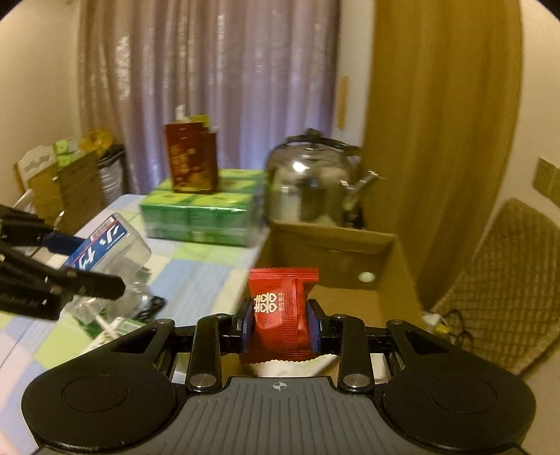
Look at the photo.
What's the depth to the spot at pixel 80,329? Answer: 35.0 cm
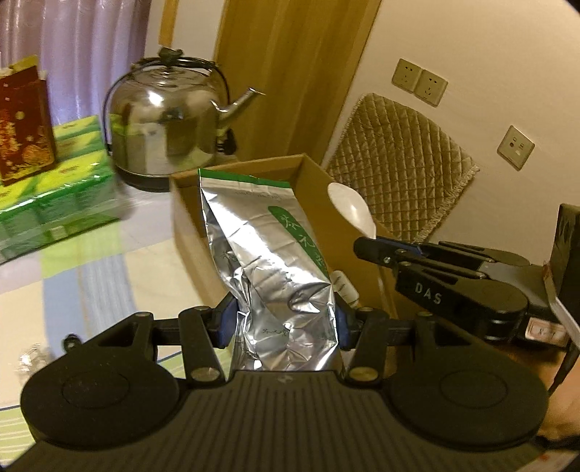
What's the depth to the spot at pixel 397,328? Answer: 8.7 cm
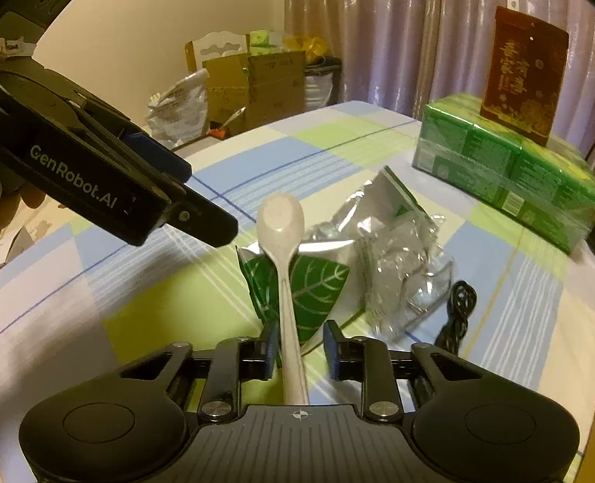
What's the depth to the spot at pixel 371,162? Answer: 36.7 cm
